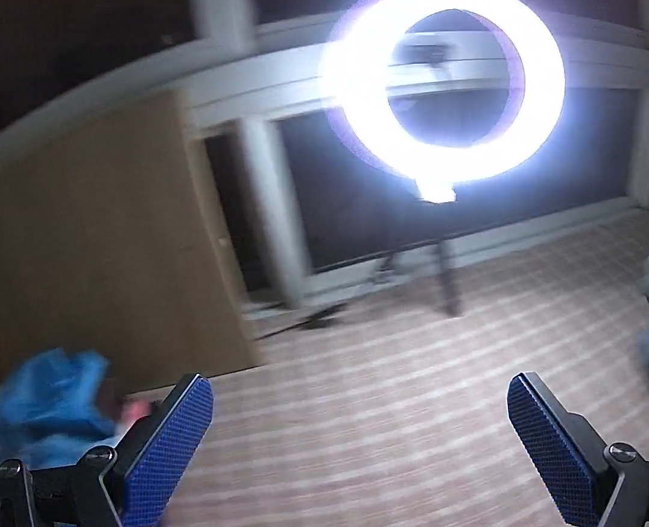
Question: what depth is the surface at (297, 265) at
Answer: Roughly 62.5cm.

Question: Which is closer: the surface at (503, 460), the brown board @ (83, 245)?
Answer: The surface at (503, 460).

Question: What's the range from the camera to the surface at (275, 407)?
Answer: Roughly 46.3cm.

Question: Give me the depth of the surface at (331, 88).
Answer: Roughly 44.7cm.

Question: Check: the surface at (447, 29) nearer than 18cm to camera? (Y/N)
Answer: N.

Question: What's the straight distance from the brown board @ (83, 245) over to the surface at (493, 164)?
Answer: Roughly 56.6cm.

